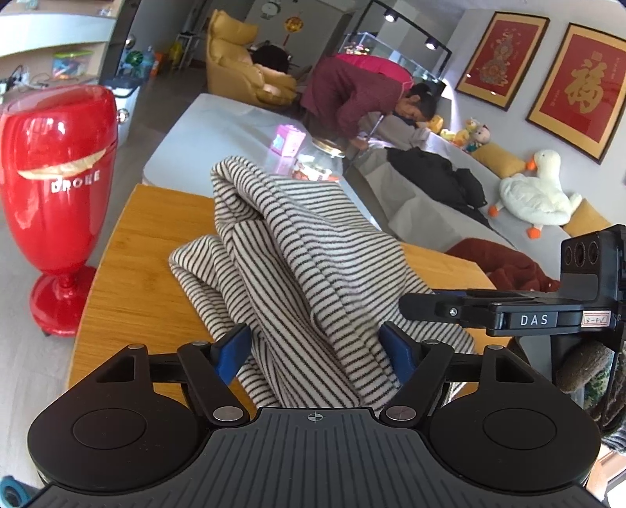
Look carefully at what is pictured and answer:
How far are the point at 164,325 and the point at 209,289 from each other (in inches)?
1.52

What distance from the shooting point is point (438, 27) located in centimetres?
236.4

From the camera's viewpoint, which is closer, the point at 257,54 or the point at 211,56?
the point at 211,56

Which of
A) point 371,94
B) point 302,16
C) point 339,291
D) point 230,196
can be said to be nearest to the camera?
point 339,291

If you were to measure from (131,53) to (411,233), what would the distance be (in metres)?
2.978

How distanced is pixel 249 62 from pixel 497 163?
2151mm

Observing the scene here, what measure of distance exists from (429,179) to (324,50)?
16.271 feet

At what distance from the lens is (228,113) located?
1.092 meters

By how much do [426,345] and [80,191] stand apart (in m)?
0.506

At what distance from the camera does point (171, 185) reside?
0.504 m

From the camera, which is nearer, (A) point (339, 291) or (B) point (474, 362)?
(B) point (474, 362)

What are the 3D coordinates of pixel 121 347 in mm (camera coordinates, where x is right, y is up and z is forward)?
(-112, -51, 139)

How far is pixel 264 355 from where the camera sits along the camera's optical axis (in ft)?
0.433

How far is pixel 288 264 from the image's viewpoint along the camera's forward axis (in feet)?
0.473

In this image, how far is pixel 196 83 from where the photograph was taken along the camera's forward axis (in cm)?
331.6

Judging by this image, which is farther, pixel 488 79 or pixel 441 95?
pixel 441 95

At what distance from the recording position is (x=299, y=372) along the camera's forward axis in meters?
0.120

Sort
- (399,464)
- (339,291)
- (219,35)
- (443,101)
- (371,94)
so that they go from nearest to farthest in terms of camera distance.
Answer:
(399,464) < (339,291) < (371,94) < (219,35) < (443,101)

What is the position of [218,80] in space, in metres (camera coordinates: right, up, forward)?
(-0.706, 1.336, 1.814)

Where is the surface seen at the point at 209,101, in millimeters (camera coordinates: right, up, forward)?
(-482, 738, 1162)

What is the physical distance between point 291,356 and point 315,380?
0.048 ft

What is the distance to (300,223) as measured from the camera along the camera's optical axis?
143mm

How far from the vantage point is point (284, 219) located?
0.140 metres
